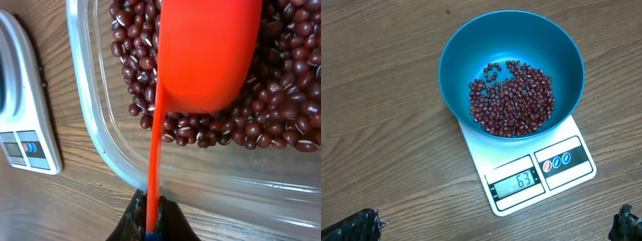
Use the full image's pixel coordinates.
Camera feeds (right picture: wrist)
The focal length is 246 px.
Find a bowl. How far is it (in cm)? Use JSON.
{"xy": [461, 68], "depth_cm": 32.2}
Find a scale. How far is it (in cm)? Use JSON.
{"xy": [560, 177], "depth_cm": 33.2}
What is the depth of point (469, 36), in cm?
30.9
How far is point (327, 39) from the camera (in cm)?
41.6
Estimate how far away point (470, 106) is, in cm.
32.9
